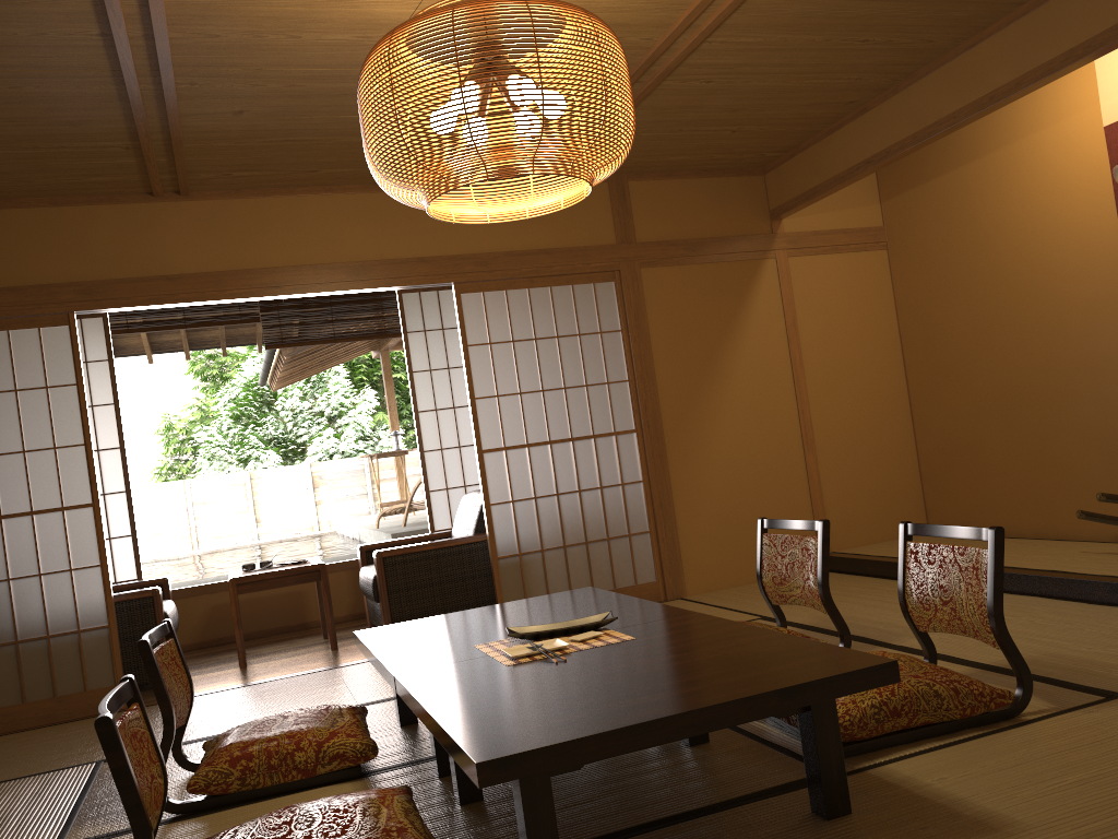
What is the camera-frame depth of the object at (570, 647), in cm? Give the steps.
Edge pixels: (487, 654), (623, 633)
Physical size across the view ≈ 42.1 cm
Size in pixels = √((623 - 487)² + (654 - 633)²) = 138 px
Focal length ≈ 970 px
Distance = focal length · physical size / size in pixels = 970 · 42.1 / 138 = 295.9 cm
